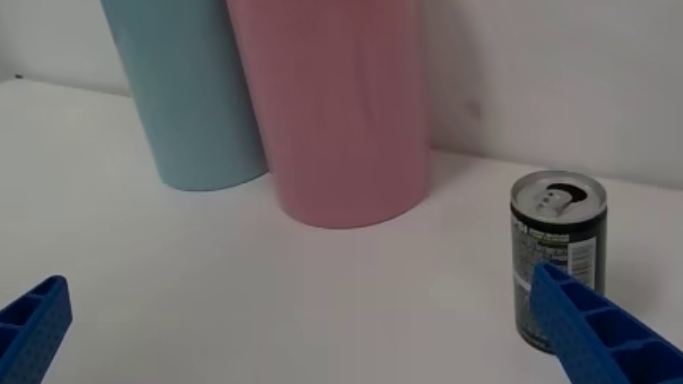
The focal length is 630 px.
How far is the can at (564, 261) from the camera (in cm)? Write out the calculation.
True size ~ 5.0 cm
Edges: (513, 261), (604, 261)
Size in the image = 604 - 513 = 91 px
Distance = focal length * true size / size in the image = 630 * 5.0 / 91 = 34.6 cm
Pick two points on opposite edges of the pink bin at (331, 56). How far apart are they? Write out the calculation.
True size ~ 14.3 cm
Edges: (250, 92), (419, 72)
Size in the image = sqrt((419 - 250)**2 + (92 - 72)**2) = 170 px
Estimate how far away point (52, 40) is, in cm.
100.2
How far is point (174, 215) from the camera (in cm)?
60.9
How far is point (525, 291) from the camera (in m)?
0.372
